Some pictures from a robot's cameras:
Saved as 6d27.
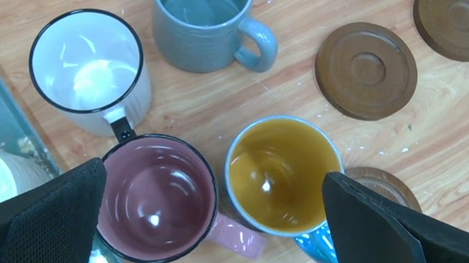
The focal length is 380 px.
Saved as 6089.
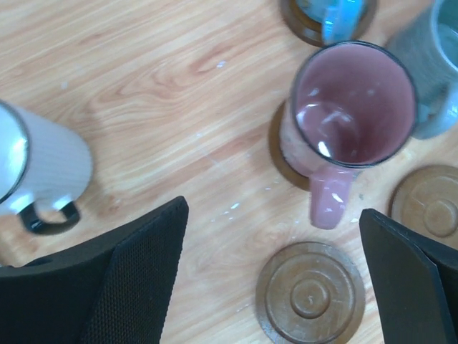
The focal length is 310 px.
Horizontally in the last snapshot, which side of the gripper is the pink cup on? Right
